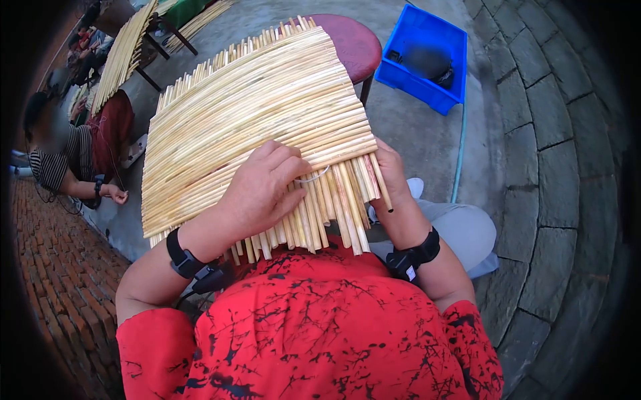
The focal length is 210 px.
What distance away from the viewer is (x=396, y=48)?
82.4 centimetres

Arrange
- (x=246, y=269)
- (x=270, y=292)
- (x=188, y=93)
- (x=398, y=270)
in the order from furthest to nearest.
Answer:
1. (x=188, y=93)
2. (x=246, y=269)
3. (x=398, y=270)
4. (x=270, y=292)

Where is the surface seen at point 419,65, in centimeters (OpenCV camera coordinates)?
(49.6, -66.8, 79.3)

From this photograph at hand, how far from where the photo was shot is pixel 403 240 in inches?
10.98

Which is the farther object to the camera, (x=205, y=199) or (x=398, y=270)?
(x=205, y=199)

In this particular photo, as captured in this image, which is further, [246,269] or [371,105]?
[371,105]

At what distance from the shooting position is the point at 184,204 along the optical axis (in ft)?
1.011

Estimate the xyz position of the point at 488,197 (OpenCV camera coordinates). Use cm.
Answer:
(80.6, 0.0, 75.3)

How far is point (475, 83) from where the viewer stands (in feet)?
2.780

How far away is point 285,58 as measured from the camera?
324 mm

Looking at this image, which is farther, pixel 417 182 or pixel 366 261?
pixel 417 182

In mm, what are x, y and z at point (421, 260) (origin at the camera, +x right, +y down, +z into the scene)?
(147, 93, 270)

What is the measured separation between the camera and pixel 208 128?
33.2 cm

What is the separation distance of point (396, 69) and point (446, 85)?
31.8cm

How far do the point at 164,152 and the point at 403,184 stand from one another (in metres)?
0.478

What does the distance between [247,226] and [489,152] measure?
116.5 cm

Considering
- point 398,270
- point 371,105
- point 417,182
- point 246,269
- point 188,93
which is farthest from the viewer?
point 371,105

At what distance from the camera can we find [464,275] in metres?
0.263

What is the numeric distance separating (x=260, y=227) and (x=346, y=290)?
4.76 inches

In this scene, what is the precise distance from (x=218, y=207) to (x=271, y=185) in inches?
2.75

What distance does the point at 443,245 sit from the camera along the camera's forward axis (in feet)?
0.909

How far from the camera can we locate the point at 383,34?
970mm

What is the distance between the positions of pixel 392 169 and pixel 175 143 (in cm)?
42.5
